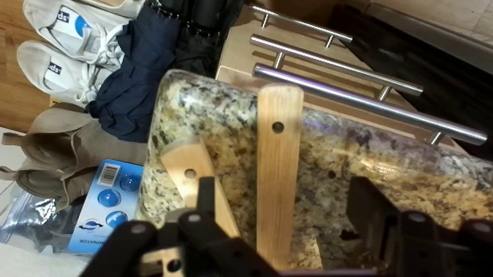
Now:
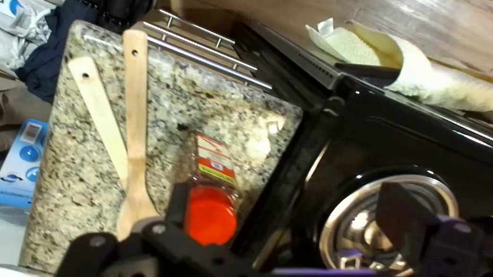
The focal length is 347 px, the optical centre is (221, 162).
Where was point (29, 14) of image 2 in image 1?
[97, 35]
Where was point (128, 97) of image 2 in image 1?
[263, 197]
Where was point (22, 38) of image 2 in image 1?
[92, 65]
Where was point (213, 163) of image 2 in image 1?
out of view
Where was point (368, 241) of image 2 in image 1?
out of view
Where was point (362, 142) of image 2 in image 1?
out of view
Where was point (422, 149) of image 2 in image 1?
out of view
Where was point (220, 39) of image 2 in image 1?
[331, 36]
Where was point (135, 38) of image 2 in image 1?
[280, 100]
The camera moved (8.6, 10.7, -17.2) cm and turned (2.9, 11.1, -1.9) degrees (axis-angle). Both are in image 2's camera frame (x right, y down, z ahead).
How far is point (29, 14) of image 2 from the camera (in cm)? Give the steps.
In image 1: (97, 35)
Lens distortion: small
Without the rotation = (97, 35) rotated by (-2.9, -11.1, 1.9) degrees = (22, 38)
Disparity in y = 38 - 14 = 24 px
Pixels from centre = 38 - 162 = -124 px
Depth = (focal length · move down - pixels from centre · move ahead) / disparity = (347 · 10.7 - (-124) · (-17.2)) / 24 = (3712.9 - 2132.8) / 24 = 1580.1 / 24 = 65.8 cm
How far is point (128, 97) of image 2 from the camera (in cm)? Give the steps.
In image 1: (263, 197)
Lens distortion: small
Without the rotation = (263, 197) rotated by (-2.9, -11.1, 1.9) degrees = (194, 215)
Disparity in y = 215 - 97 = 118 px
Pixels from centre = 215 - 162 = 53 px
Depth = (focal length · move down - pixels from centre · move ahead) / disparity = (347 · 10.7 - 53 · (-17.2)) / 118 = (3712.9 - (-911.6)) / 118 = 4624.5 / 118 = 39.2 cm
